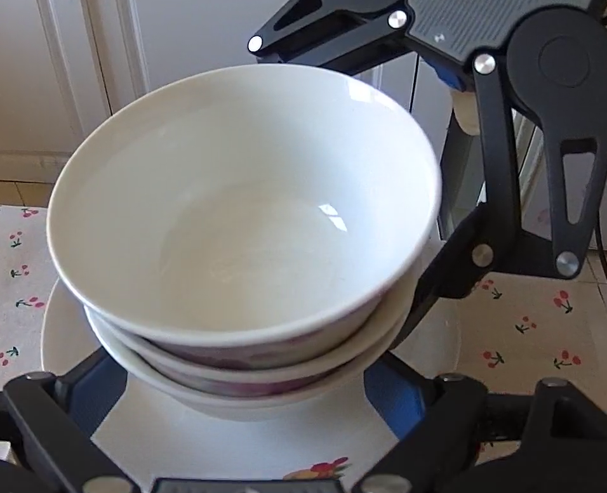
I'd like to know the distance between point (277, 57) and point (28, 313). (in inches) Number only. 7.8
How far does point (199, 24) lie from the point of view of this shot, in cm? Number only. 73.2
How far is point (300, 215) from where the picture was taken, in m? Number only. 0.158
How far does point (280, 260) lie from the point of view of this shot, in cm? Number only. 15.0
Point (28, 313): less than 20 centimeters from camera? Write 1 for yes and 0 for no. 0
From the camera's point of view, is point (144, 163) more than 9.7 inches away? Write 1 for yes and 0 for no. 0
